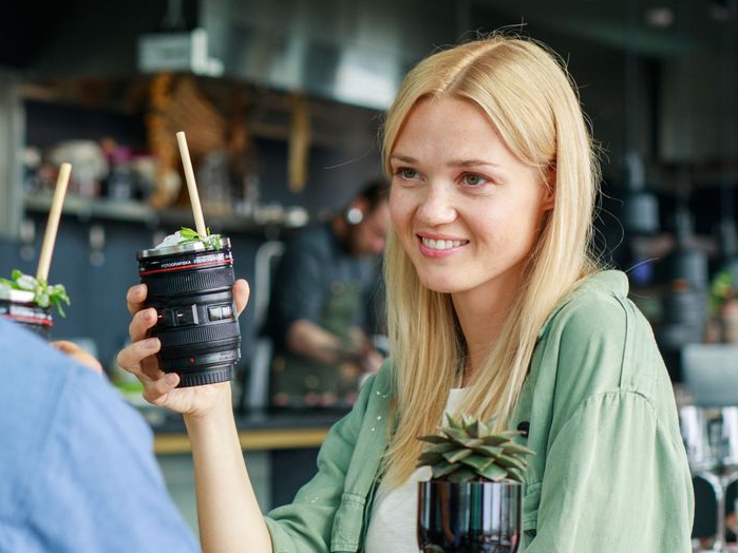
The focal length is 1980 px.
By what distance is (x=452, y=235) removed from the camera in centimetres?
220

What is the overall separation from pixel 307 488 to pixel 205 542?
0.85ft

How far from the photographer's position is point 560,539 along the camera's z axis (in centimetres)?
193

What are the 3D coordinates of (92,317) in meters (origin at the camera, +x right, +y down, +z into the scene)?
(-1.35, 0.20, 9.61)

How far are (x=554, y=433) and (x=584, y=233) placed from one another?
10.3 inches

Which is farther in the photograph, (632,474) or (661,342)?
(661,342)

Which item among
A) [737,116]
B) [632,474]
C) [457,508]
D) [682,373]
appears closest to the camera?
[457,508]

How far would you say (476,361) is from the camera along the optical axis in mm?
2320

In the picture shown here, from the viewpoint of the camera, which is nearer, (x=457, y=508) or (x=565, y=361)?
(x=457, y=508)

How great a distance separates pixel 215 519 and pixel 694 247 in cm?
1038

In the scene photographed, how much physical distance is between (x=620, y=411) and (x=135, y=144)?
866 cm

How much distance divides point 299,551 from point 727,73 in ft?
38.1

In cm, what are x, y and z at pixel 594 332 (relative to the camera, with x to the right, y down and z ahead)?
(23, 6, 207)

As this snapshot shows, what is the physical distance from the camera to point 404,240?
228cm

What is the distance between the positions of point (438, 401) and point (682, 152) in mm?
11512

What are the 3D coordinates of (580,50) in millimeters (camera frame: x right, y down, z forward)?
(1324, -1427, 12852)

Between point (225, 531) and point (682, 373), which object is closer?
point (225, 531)

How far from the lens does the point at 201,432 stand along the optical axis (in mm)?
2032

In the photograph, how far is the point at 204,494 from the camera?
2.15m

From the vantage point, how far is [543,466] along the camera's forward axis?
81.3 inches

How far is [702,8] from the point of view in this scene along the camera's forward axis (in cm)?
1162

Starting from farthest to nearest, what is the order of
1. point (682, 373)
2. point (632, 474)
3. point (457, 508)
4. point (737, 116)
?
point (737, 116) > point (682, 373) > point (632, 474) > point (457, 508)

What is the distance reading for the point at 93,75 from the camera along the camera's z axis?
9.22 meters
